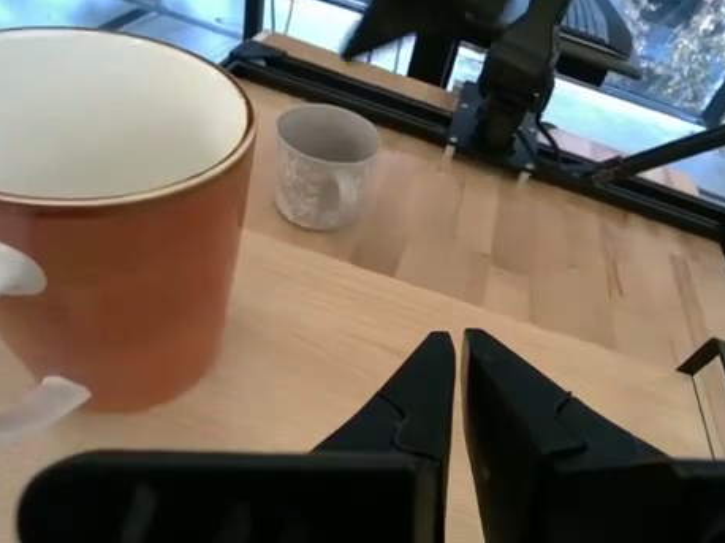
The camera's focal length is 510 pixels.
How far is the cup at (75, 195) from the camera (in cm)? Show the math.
Actual size ≈ 13.1 cm
Edges: (75, 29), (75, 407)
Size in pixels = 407 - 29 = 378 px
Depth = focal length · actual size / size in pixels = 510 · 13.1 / 378 = 17.7 cm
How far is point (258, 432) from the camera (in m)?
0.219
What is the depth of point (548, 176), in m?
0.723
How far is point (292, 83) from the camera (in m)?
0.711
